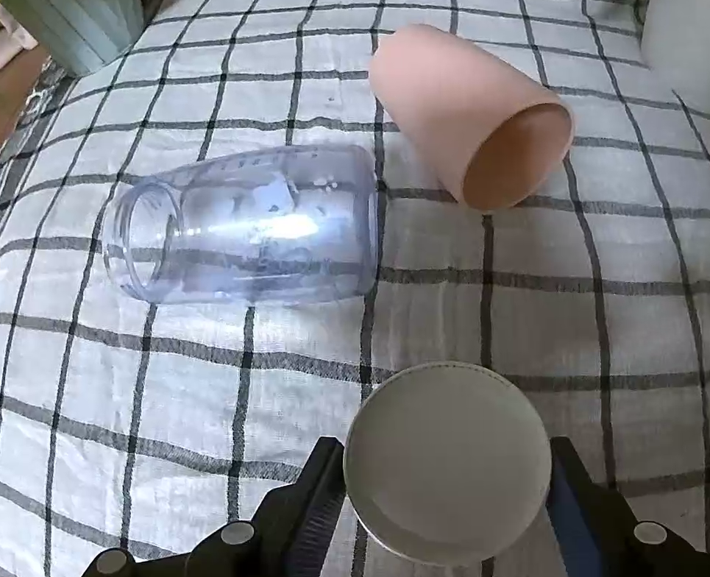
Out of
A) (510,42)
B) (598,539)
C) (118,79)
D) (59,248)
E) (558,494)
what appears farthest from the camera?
(118,79)

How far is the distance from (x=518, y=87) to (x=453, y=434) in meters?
0.156

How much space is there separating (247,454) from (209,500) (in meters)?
0.029

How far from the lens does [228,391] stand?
205 millimetres

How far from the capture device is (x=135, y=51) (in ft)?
1.154

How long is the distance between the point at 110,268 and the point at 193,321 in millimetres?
54

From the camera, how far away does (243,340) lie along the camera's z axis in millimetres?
215

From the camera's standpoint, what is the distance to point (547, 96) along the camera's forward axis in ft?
0.577

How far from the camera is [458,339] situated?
0.204 meters

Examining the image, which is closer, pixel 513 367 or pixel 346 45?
pixel 513 367

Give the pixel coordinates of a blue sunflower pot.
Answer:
[73, 11]

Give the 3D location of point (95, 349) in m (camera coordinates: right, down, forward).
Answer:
(-0.148, 0.029, 0.223)

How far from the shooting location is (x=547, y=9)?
0.325 meters

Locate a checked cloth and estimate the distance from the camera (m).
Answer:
[669, 313], 0.196 m

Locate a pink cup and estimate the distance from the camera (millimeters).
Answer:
(474, 118), 182 millimeters

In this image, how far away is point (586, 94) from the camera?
269mm

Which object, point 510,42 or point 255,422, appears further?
point 510,42

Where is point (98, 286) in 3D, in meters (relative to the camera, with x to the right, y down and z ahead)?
(-0.154, -0.005, 0.239)

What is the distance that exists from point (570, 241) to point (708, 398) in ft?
0.372

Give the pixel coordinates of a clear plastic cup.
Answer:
(246, 224)

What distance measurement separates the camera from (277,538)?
0.074 meters
